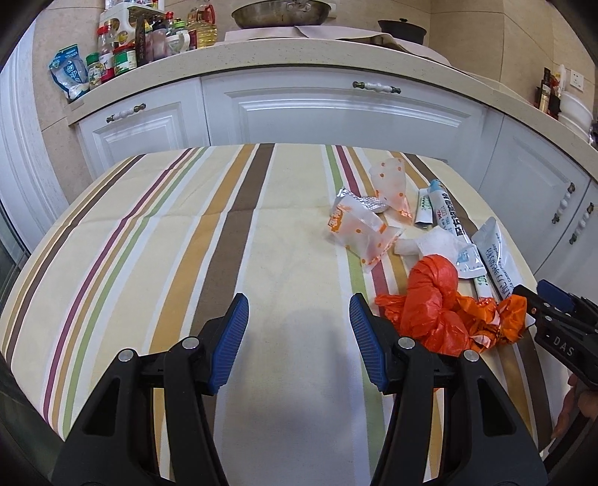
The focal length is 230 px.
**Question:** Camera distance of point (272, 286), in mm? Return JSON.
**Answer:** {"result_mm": 184}

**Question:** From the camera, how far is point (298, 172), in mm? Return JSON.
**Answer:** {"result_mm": 324}

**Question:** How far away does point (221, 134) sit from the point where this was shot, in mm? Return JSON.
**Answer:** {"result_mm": 477}

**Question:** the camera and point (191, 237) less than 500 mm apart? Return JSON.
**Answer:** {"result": true}

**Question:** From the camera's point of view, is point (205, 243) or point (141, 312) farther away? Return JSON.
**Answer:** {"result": "point (205, 243)"}

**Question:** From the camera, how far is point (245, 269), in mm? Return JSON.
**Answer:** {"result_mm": 195}

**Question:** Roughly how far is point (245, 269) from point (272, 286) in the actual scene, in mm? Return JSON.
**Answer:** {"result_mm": 30}

